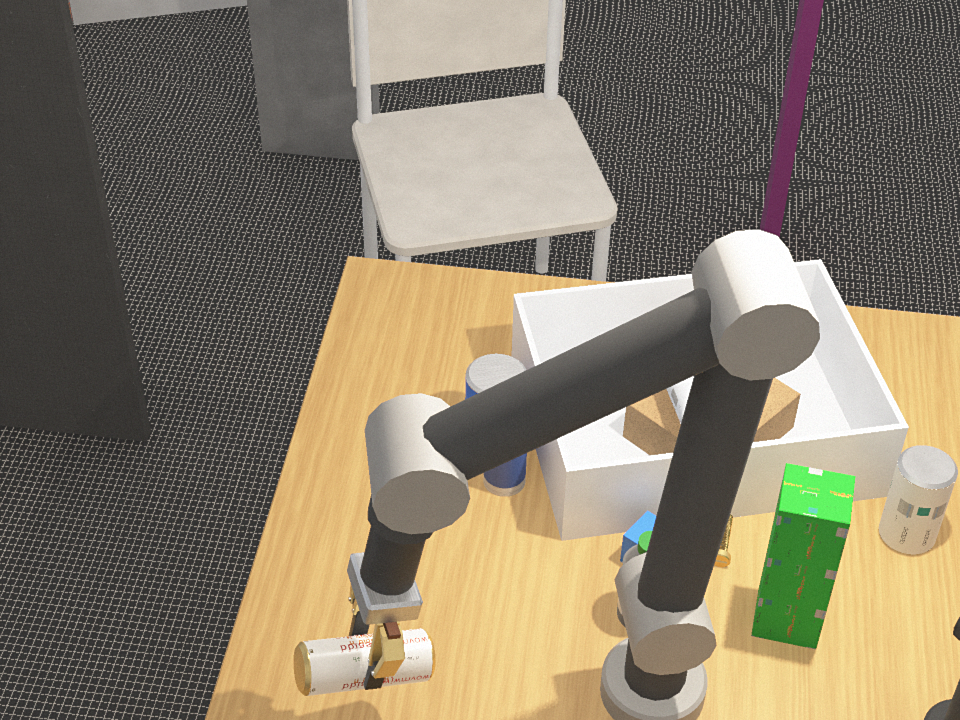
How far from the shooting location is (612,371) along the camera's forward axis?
1.297 m

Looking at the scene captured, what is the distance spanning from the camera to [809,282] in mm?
2016

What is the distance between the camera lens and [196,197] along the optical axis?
11.978 ft

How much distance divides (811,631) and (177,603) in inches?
56.70

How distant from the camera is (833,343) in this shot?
197.3 centimetres

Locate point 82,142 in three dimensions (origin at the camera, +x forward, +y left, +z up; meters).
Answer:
(2.586, 0.656, 0.359)

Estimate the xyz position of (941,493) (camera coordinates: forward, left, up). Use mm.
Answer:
(1732, -510, -148)

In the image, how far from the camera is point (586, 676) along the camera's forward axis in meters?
1.683

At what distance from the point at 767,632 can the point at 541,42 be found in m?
1.649

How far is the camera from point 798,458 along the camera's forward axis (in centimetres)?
179.2

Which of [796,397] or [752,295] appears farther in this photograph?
[796,397]

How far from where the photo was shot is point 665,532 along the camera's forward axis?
1.457 m

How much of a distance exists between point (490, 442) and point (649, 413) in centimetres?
57.7

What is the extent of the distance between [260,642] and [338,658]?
0.210 meters

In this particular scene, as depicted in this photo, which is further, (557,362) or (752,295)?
(557,362)

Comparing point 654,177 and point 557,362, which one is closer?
point 557,362

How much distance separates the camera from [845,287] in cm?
344.9
